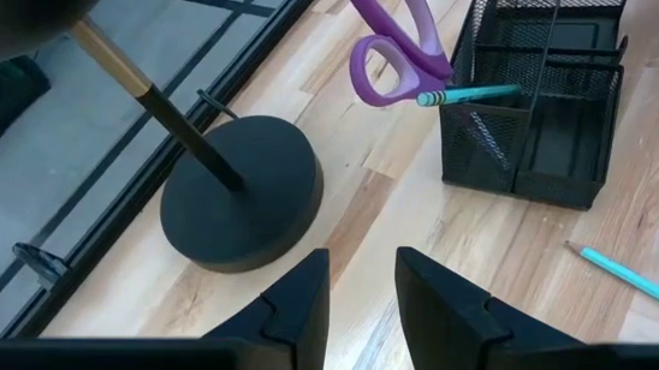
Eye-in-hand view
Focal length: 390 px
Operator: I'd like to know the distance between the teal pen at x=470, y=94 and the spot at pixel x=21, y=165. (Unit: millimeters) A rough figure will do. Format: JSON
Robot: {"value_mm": 2467}
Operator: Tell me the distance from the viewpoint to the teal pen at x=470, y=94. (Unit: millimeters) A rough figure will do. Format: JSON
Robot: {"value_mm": 234}
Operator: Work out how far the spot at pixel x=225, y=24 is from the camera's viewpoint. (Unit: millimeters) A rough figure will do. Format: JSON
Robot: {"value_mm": 2114}
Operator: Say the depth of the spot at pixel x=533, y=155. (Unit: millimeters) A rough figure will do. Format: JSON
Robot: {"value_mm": 303}
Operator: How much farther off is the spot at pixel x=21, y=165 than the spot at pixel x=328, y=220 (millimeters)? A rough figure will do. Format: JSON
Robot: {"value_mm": 1693}
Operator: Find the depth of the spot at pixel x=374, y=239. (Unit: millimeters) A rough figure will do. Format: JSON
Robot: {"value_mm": 308}
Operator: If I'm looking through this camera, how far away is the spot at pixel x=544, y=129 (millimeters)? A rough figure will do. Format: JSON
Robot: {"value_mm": 311}
